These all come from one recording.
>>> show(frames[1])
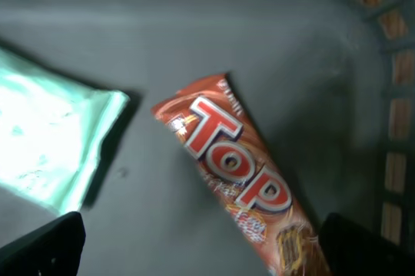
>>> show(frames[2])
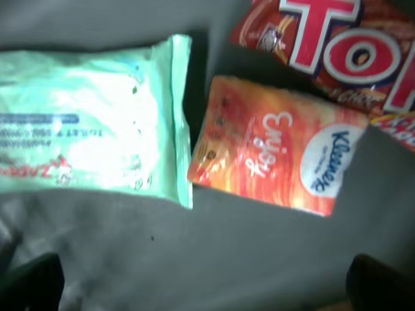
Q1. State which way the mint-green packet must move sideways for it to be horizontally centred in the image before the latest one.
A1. Right.

